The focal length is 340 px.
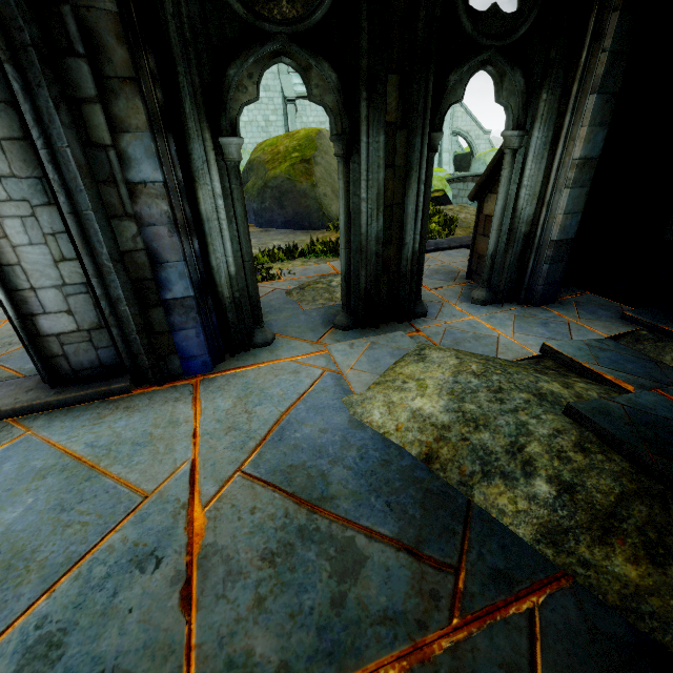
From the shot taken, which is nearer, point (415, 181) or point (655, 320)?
point (415, 181)

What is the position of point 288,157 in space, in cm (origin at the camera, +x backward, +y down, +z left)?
(-1313, -700, 187)

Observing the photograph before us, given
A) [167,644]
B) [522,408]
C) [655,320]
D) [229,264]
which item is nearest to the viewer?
[167,644]

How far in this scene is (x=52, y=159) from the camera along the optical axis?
97.4 inches

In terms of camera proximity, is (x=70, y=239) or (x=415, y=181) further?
(x=415, y=181)

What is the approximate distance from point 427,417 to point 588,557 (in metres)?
1.24

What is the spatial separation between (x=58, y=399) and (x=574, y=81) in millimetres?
6243

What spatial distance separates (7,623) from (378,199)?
415 centimetres

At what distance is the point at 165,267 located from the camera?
307cm

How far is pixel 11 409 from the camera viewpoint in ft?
10.0

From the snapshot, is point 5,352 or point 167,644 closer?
point 167,644

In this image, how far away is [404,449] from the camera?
2654 mm

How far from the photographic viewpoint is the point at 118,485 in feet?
8.04

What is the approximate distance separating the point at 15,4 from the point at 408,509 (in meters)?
4.00

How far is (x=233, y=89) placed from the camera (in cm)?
297

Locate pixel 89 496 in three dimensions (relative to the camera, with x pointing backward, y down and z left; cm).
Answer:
(-237, 113, 174)

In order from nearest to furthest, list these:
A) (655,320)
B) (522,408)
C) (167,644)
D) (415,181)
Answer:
(167,644) → (522,408) → (415,181) → (655,320)

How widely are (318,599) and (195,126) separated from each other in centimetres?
356

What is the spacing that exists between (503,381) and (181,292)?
3052mm

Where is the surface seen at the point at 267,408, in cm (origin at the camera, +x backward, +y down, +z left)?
(-313, 67, 64)

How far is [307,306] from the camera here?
16.8 feet

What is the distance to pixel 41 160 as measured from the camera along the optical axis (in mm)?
2584

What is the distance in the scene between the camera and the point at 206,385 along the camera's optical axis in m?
3.47
